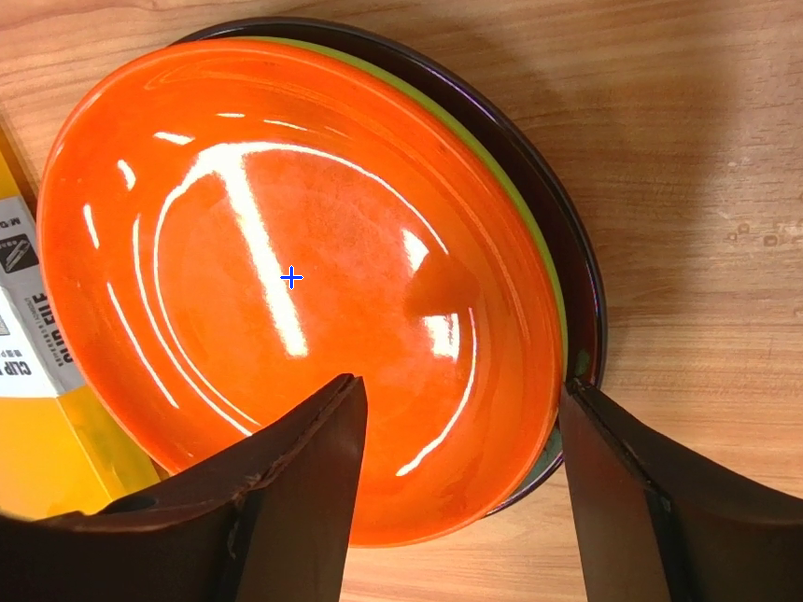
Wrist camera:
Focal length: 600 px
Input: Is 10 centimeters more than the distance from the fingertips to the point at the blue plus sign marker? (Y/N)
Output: Y
